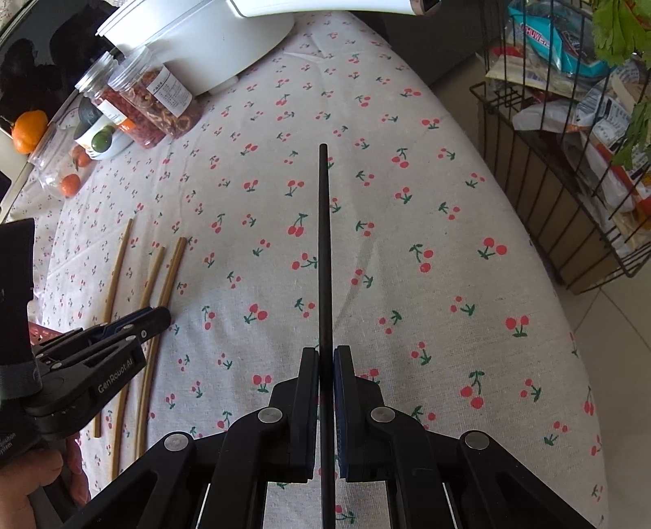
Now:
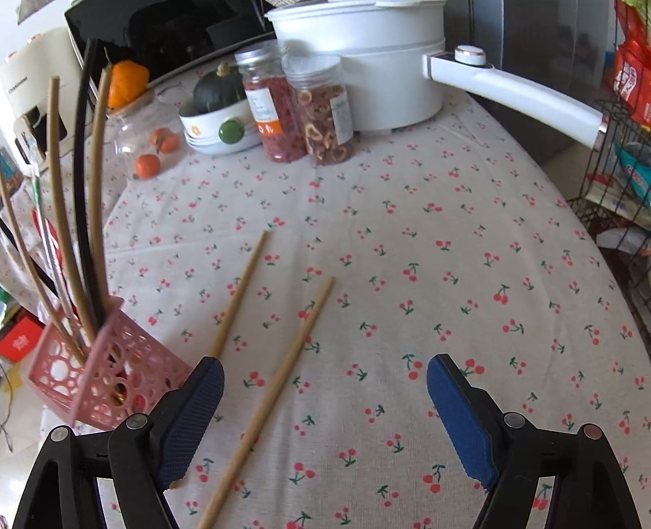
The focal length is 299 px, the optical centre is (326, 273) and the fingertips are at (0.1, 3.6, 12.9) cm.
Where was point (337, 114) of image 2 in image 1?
[160, 94]
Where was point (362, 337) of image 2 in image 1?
[178, 296]
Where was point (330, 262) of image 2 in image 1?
[166, 232]
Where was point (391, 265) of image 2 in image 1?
[204, 221]
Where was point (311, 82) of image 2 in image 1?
[129, 80]
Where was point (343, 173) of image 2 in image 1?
[188, 141]
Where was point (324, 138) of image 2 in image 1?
[163, 118]
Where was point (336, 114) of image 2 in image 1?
[159, 95]
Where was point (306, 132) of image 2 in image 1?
[149, 118]
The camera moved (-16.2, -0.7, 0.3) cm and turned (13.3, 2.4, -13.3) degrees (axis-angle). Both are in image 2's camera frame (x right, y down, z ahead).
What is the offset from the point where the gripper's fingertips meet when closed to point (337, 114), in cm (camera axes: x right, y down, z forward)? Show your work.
Same point in image 1: (160, 94)
Lens distortion: too large to triangulate
Depth ≈ 28.2 cm
Right of the camera ≈ 1.2 cm
Down from the camera ≈ -16.7 cm
From the fingertips = (right, down, depth) - fingertips = (1.2, -16.7, 28.2) - (0.1, 3.6, 12.9) = (1.1, -20.3, 15.3) cm
Between the fingers? no
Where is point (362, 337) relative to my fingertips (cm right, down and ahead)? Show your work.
Same point in image 1: (178, 296)
Lens distortion: too large to triangulate
Depth ≈ 20.6 cm
Right of the camera ≈ 2.5 cm
Down from the camera ≈ 4.6 cm
From the fingertips = (right, down, depth) - fingertips = (2.5, 4.6, 20.6) - (0.1, 3.6, 12.9) = (2.4, 1.0, 7.7) cm
Between the fingers? no
